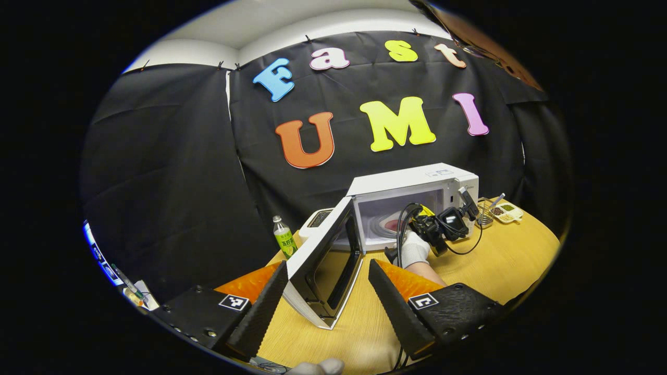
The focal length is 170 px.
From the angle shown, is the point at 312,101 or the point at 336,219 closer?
the point at 336,219

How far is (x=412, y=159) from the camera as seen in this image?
0.706m

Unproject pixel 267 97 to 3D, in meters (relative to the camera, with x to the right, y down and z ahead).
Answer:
(-0.348, -0.565, 0.719)

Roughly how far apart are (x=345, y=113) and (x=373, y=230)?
23.69 inches

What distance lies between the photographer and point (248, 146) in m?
0.779

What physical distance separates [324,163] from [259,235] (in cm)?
55.4

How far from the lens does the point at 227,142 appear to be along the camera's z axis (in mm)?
721

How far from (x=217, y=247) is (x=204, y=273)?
0.613 ft

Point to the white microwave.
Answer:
(417, 196)

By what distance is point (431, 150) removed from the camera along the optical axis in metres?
0.673

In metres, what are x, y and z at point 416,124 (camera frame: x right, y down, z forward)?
(0.399, -0.355, 0.668)

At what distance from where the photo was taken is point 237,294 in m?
0.075

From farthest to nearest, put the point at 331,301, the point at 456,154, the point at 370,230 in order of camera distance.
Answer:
the point at 456,154, the point at 370,230, the point at 331,301

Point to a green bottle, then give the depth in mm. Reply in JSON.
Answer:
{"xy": [284, 237], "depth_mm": 503}

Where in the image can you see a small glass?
(485, 213)

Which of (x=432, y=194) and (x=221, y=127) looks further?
(x=221, y=127)

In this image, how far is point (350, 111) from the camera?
70.6cm

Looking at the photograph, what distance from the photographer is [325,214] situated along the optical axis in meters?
0.554

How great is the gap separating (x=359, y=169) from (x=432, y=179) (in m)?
0.396

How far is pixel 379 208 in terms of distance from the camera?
617mm

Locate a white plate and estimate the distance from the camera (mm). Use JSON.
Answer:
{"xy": [388, 225], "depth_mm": 551}
